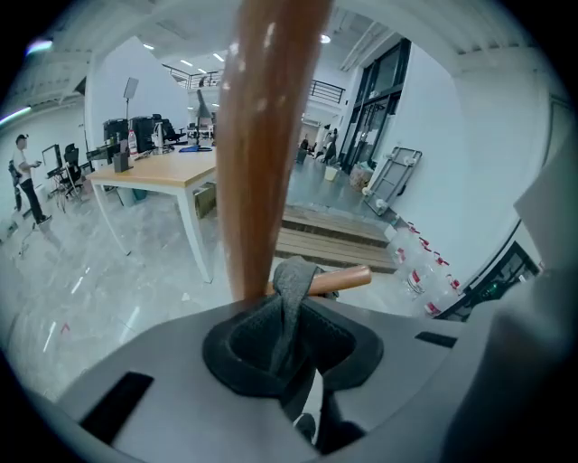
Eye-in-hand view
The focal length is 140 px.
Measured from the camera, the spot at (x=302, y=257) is 120.9 cm away.
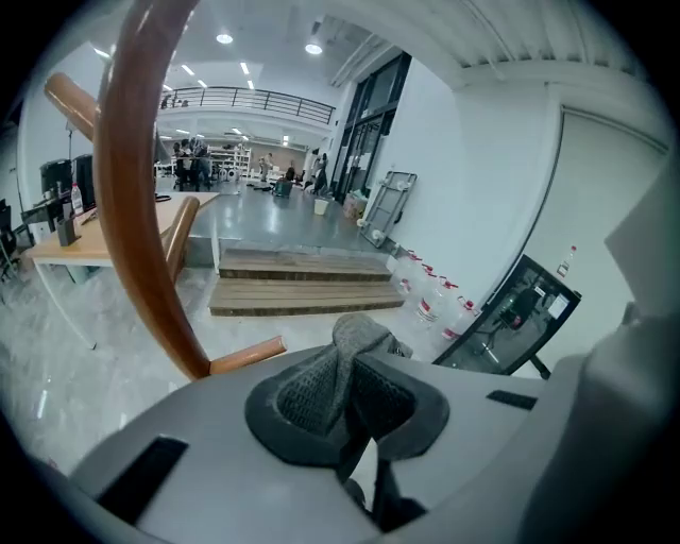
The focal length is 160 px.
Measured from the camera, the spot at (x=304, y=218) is 249.0 cm away.
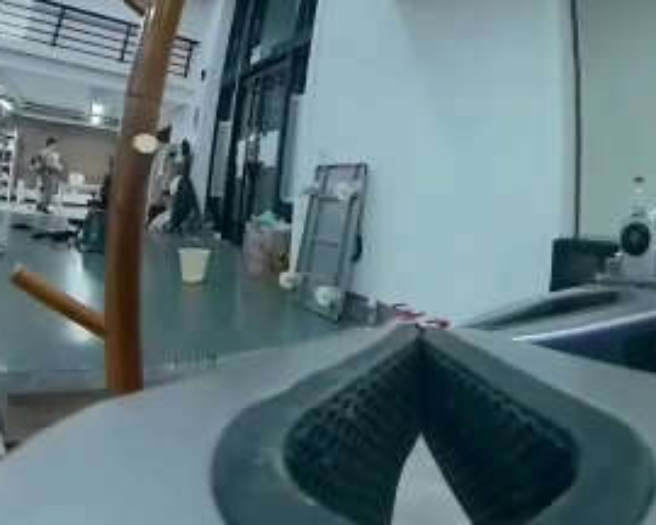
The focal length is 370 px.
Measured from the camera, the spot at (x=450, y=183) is 197.4 cm away.
